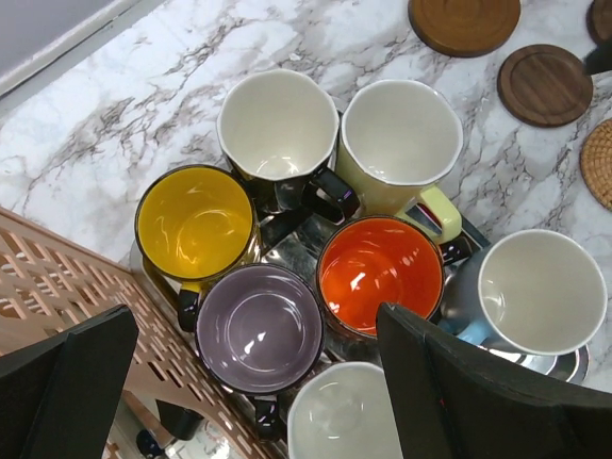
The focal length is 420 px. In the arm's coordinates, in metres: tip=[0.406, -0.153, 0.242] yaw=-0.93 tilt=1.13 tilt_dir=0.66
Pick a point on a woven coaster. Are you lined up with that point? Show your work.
Woven coaster: at (592, 151)
Spot straight below the gripper: (274, 346)
Offset right in the image ~ 0.301 m
Offset up in the image ~ 0.176 m
Image right, in the arm's axes = (cos(yaw), sin(yaw)) = (cos(-0.93), sin(-0.93)) = (0.598, -0.802)
Image up, in the arm's axes = (-sin(yaw), cos(yaw)) = (0.802, 0.598)
Move = offset right * image right + offset up * image up = 0.301 * (0.598, -0.802) + 0.176 * (0.802, 0.598) = (0.321, -0.136) m
Target = tip + move = (0.406, -0.153) + (0.321, -0.136) = (0.727, -0.289) m
Length of the move = sqrt(0.321**2 + (-0.136)**2) = 0.349 m
Lined up (within 0.02 m)? 0.349 >= 0.02, so no
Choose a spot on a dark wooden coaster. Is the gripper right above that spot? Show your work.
Dark wooden coaster: at (544, 85)
Spot straight below the gripper: (274, 346)
Offset right in the image ~ 0.267 m
Offset up in the image ~ 0.245 m
Image right, in the arm's axes = (cos(yaw), sin(yaw)) = (cos(-0.93), sin(-0.93)) = (0.598, -0.802)
Image up, in the arm's axes = (-sin(yaw), cos(yaw)) = (0.802, 0.598)
Move = offset right * image right + offset up * image up = 0.267 * (0.598, -0.802) + 0.245 * (0.802, 0.598) = (0.356, -0.068) m
Target = tip + move = (0.406, -0.153) + (0.356, -0.068) = (0.762, -0.221) m
Length of the move = sqrt(0.356**2 + (-0.068)**2) = 0.362 m
Lined up (within 0.02 m)? 0.362 >= 0.02, so no
